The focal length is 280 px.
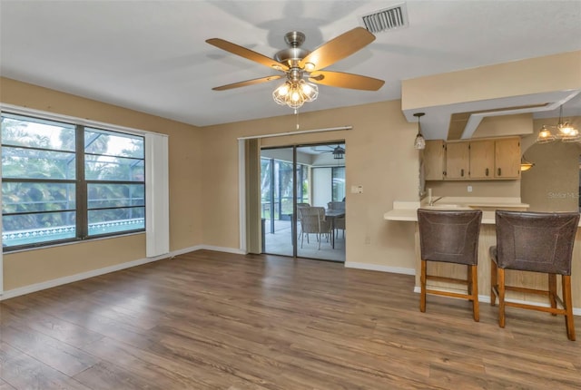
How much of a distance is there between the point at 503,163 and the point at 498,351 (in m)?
3.99

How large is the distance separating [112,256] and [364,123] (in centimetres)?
450

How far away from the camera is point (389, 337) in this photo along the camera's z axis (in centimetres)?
235

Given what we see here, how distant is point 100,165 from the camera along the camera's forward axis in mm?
4324

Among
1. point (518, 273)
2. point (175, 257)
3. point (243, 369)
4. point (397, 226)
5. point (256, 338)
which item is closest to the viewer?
point (243, 369)

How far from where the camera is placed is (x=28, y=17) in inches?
83.3

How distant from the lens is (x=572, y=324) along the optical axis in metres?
2.28

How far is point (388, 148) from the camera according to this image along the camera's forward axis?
14.0ft

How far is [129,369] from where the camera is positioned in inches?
77.9

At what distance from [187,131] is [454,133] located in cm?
494

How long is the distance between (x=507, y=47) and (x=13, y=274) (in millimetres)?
5875

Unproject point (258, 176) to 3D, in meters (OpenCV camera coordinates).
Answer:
(-0.63, -0.36, 5.41)

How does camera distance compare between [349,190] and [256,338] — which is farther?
[349,190]

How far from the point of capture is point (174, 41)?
8.13 feet

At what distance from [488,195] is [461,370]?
14.5ft

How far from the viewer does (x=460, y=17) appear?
212cm

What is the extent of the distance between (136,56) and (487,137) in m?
5.51

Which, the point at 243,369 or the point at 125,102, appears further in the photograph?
the point at 125,102

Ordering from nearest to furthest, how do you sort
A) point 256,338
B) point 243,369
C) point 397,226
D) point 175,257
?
1. point 243,369
2. point 256,338
3. point 397,226
4. point 175,257

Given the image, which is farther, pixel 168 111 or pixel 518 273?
pixel 168 111

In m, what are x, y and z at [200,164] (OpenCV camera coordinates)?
(-1.94, -0.65, 5.96)

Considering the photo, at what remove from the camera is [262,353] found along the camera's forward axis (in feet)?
7.09

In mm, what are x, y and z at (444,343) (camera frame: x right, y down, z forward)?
(1252, 1208, 2262)
